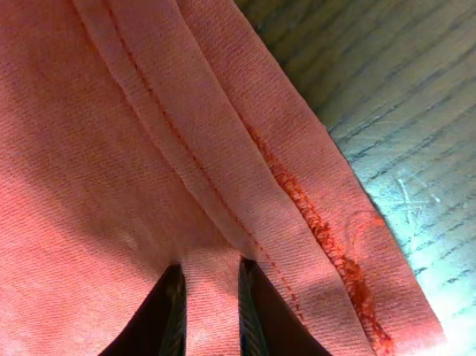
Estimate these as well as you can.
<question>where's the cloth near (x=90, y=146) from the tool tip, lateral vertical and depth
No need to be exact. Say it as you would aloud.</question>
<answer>Twenty-seven millimetres to the left / thirty-eight millimetres up / five millimetres forward</answer>
